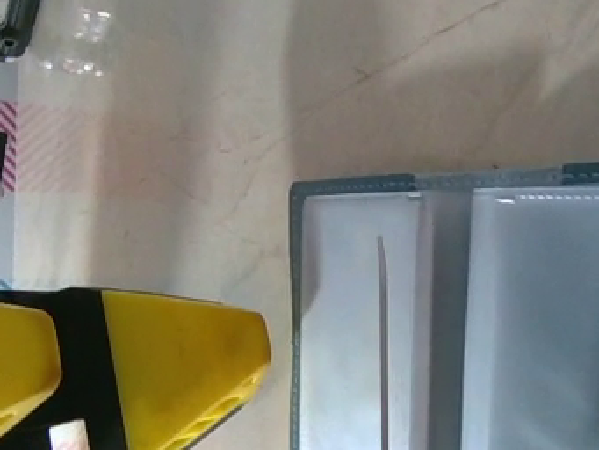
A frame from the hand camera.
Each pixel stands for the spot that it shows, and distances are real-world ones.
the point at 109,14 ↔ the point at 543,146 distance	0.33 m
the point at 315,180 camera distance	0.22 m
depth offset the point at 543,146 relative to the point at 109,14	-0.27 m
